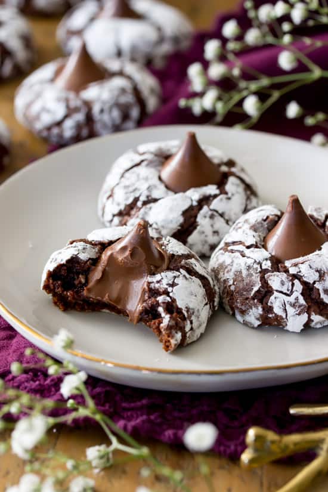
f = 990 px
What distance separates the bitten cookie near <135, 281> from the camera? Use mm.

271mm

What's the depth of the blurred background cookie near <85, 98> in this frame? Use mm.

380mm

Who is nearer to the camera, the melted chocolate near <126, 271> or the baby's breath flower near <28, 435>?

the baby's breath flower

